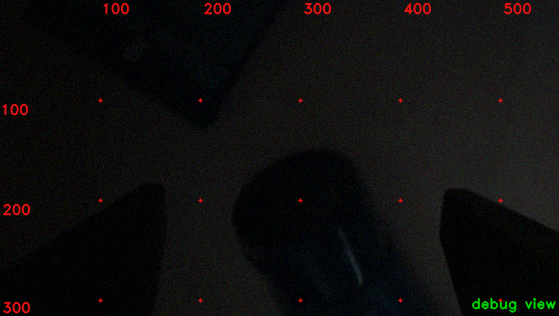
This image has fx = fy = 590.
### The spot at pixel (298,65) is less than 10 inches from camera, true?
Yes.

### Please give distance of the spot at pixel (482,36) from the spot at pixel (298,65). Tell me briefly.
Around 1.6 inches.

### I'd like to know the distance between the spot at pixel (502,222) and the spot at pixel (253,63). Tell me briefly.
I get 2.4 inches.

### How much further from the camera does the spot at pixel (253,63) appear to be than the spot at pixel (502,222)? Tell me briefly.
The gap is 1.5 inches.

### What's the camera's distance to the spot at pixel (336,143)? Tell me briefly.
About 5.4 inches.

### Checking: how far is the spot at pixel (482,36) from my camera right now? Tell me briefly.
I'd say 5.0 inches.

